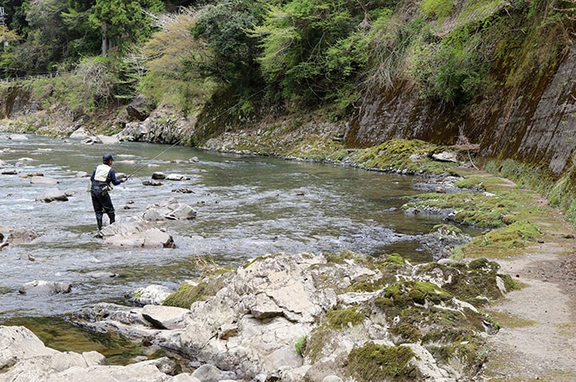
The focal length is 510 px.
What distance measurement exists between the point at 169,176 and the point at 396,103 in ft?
39.8

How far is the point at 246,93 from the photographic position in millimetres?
33250

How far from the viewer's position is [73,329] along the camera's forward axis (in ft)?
17.8

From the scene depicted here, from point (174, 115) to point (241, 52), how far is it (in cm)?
928

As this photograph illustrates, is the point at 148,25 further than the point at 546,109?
Yes

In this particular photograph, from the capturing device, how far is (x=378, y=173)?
19.9 m

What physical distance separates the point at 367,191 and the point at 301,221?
15.1 feet

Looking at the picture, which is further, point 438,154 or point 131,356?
point 438,154

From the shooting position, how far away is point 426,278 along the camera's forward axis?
554 cm

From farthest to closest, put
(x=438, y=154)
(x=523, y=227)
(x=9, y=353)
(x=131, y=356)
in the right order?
(x=438, y=154) > (x=523, y=227) > (x=131, y=356) > (x=9, y=353)

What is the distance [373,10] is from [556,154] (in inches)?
753

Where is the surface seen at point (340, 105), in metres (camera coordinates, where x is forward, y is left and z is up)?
(27.36, -2.83, 4.56)

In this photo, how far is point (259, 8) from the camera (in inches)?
1219

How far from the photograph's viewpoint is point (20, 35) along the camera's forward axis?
206ft

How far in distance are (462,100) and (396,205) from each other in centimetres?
993

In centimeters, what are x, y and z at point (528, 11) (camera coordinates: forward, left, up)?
(1783, -841, 625)

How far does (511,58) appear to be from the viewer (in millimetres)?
18766

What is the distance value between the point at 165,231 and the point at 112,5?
134 feet

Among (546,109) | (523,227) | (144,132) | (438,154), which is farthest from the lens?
(144,132)

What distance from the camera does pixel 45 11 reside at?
54125 millimetres

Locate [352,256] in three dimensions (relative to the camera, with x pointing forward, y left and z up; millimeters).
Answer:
(6641, -842, -853)

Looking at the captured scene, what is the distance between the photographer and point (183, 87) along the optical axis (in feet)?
115
